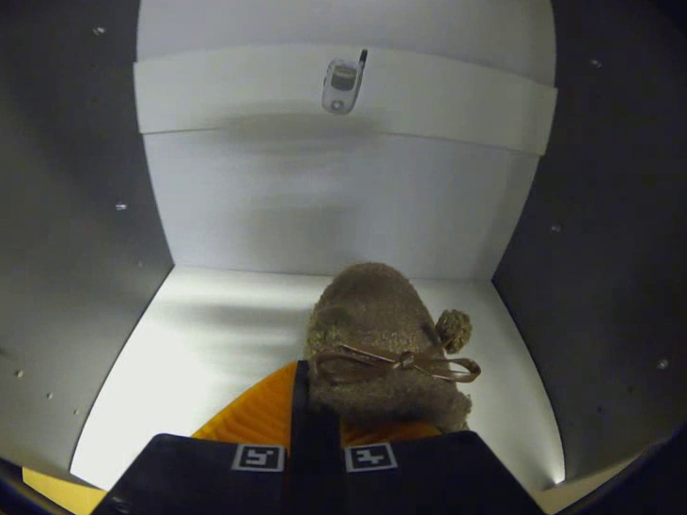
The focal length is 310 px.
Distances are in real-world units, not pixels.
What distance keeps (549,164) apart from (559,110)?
58mm

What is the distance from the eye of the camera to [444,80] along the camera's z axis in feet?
0.601

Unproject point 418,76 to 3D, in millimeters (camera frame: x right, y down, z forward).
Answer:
(58, -148, 182)

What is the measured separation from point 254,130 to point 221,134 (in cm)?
2.7

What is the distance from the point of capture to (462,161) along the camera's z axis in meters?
0.229

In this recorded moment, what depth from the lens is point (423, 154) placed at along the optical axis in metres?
0.224

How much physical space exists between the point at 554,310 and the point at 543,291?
24mm

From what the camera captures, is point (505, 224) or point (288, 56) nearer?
point (288, 56)

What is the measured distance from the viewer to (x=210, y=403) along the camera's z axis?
0.174 m

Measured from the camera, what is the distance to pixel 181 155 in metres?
0.212

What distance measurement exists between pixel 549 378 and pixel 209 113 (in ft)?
1.208

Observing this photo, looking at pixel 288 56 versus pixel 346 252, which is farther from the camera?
pixel 346 252

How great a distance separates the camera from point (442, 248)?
288 mm

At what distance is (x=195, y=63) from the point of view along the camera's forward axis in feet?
0.532

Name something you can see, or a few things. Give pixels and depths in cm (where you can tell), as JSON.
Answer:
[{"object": "fuzzy brown shoe", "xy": [382, 321]}, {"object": "flip phone", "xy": [346, 83], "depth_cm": 18.4}]

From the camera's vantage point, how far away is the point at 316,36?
6.24 inches

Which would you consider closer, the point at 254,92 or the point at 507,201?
the point at 254,92

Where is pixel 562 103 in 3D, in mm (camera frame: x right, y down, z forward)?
(191, -143, 180)
